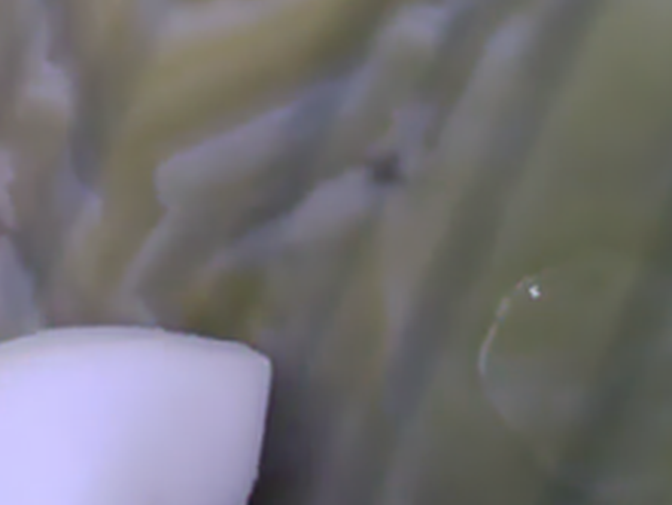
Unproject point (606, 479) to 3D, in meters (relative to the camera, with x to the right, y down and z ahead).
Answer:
(0.055, 0.047, 0.295)

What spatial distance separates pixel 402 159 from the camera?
0.286 m

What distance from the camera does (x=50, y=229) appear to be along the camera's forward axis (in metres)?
0.267

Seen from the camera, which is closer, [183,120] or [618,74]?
[183,120]

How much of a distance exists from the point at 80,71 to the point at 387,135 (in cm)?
6.4

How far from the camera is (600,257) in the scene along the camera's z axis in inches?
11.64

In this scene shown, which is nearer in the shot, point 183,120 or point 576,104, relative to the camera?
point 183,120

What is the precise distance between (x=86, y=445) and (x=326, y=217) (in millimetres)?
109

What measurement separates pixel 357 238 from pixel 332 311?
0.016 meters

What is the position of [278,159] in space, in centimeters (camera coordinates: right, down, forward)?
(-1.2, -1.9, 27.9)

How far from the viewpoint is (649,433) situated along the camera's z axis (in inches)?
11.72

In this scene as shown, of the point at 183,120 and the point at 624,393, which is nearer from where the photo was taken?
the point at 183,120

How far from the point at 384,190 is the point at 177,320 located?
0.050m

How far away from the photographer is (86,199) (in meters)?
0.269

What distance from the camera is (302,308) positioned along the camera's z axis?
28.0 cm

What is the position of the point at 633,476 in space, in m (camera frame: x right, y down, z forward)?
(0.060, 0.046, 0.297)

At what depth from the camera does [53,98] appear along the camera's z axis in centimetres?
26.8

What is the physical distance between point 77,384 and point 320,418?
0.097m

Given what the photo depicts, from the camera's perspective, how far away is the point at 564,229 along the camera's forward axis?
29.4 cm

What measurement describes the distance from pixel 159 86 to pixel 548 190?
0.273 ft

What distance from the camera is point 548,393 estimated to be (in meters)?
0.293
